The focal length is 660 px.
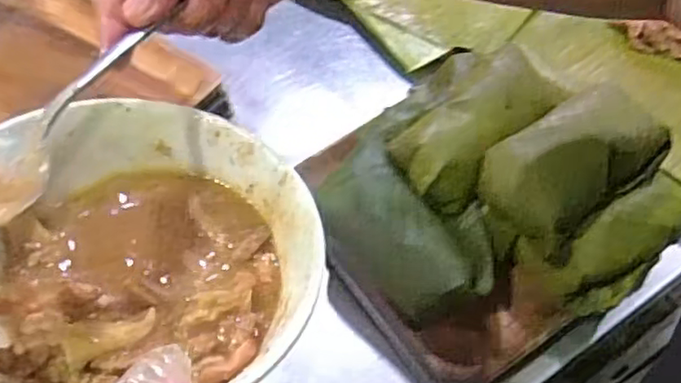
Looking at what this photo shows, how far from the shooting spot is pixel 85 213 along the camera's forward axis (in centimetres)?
35.1

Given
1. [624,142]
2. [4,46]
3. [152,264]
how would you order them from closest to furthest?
[152,264] < [624,142] < [4,46]

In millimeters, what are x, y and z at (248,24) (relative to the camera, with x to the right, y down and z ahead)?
(-46, -85, 349)

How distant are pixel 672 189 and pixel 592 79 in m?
0.176

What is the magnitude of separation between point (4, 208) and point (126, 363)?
0.272 feet

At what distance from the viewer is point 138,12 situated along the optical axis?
0.309 m

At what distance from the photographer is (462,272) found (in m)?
0.493

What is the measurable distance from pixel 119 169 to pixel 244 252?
3.29 inches

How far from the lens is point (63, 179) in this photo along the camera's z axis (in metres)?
0.352

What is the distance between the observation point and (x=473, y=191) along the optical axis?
51.7 centimetres

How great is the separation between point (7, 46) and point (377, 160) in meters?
0.397

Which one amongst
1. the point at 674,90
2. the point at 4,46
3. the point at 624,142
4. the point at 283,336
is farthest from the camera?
the point at 4,46

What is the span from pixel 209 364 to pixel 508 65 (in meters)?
0.357

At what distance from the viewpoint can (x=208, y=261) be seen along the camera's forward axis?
32.8cm

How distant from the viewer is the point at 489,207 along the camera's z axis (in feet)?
1.677

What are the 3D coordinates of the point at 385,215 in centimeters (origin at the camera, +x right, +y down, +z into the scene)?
(3.6, 1.9, 51.9)

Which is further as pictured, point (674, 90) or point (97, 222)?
point (674, 90)

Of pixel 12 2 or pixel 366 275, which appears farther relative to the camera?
pixel 12 2

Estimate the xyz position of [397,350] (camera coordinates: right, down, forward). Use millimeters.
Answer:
(48, 134, 542)

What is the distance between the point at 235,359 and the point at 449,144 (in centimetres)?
27.9

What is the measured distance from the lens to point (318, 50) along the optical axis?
2.441 ft

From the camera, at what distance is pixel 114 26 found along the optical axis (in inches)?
12.10

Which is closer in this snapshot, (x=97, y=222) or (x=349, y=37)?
(x=97, y=222)
